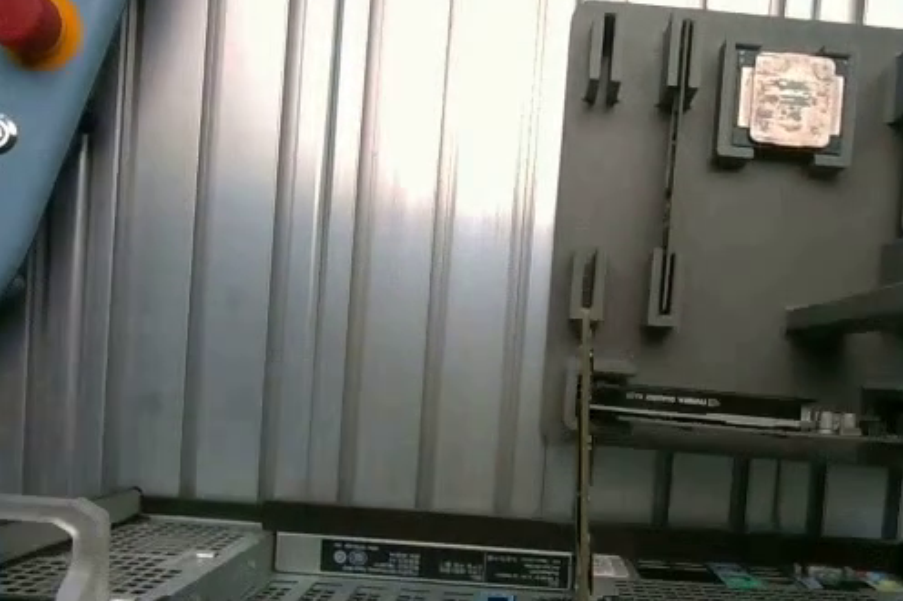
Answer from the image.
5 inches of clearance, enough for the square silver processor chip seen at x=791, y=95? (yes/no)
yes
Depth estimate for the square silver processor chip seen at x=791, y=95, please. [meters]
Maybe 0.336 meters.
